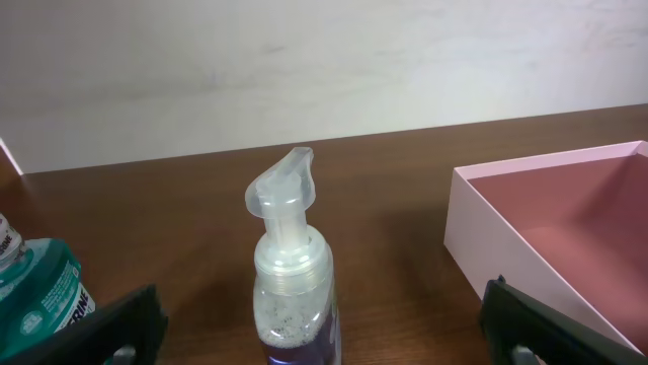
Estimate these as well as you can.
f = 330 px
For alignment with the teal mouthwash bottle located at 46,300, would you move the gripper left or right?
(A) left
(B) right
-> A
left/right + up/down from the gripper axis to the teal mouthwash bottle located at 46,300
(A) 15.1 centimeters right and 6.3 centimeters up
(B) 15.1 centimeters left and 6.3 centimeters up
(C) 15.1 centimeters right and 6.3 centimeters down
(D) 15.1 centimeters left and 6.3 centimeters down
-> D
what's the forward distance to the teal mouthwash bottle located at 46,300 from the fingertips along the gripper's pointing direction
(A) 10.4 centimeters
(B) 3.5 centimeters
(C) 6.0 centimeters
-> C
